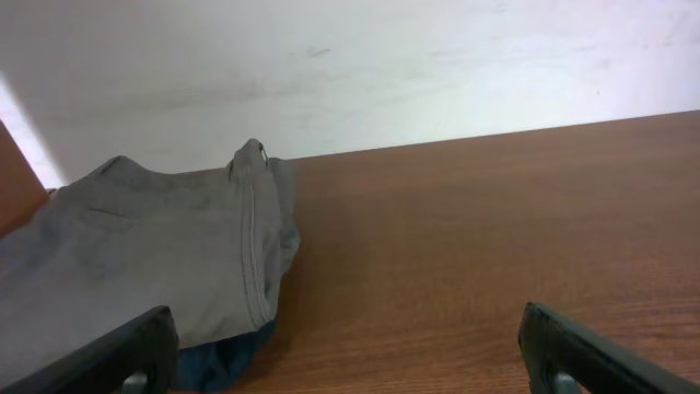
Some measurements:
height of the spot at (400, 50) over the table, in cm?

15.5 cm

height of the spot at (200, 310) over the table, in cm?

8.2 cm

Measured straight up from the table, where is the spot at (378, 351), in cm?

0.0 cm

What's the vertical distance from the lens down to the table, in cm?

24.8 cm

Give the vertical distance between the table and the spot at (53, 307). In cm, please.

9.1 cm

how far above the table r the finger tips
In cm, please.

17.1 cm

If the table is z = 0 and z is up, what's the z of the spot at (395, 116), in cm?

5.1 cm

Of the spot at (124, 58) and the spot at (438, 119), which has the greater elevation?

the spot at (124, 58)

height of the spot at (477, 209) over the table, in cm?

0.0 cm

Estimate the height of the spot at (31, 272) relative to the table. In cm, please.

9.3 cm

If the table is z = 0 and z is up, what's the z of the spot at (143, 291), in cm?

9.1 cm

